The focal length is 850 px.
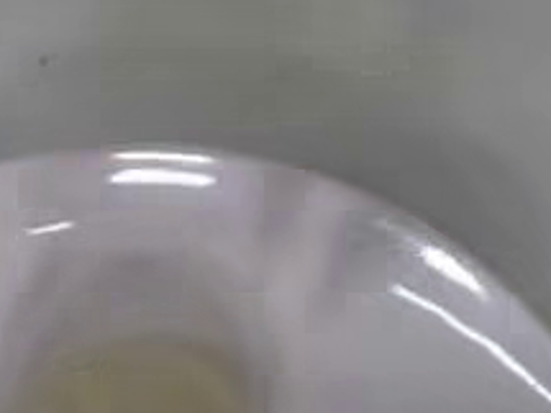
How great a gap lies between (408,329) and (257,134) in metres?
0.082

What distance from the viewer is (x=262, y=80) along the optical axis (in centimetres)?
30.5

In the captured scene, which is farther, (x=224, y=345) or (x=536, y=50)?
(x=536, y=50)

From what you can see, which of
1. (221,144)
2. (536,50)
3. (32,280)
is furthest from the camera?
(536,50)

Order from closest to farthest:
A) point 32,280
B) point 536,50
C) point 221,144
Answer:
point 32,280 → point 221,144 → point 536,50

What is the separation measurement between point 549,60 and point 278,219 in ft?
0.391

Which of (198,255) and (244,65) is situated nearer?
(198,255)

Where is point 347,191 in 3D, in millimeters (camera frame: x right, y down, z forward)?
(21, -4, 281)

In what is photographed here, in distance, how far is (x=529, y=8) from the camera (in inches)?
13.02

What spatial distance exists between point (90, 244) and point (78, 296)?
0.67 inches

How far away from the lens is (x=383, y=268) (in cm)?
28.3

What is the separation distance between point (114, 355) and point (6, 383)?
3.6 cm

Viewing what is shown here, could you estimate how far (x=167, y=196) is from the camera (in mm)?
270

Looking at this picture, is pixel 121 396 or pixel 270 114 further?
pixel 270 114

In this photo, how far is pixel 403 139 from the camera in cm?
31.1

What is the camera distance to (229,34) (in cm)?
30.7

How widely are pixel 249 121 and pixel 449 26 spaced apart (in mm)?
80

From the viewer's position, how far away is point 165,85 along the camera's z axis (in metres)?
0.298

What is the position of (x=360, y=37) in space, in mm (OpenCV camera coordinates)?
(28, -59, 316)

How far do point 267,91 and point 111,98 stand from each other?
5.4 centimetres

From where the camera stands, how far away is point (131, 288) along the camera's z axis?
0.269m

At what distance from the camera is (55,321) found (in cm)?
26.3

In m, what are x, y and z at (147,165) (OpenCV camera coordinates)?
(-0.041, -0.013, 0.267)
